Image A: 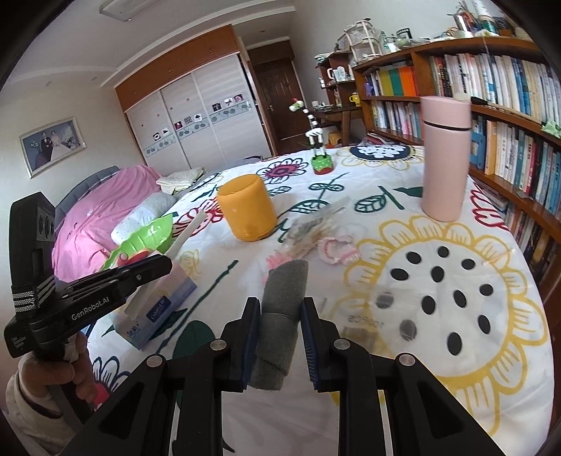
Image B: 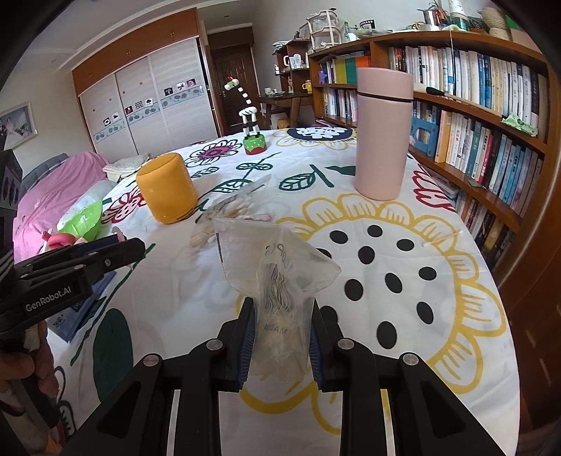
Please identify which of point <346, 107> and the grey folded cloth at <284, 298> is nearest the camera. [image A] the grey folded cloth at <284, 298>
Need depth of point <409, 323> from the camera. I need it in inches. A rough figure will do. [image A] about 6 in
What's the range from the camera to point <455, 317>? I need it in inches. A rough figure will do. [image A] about 5 in
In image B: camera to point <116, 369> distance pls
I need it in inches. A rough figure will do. about 5 in
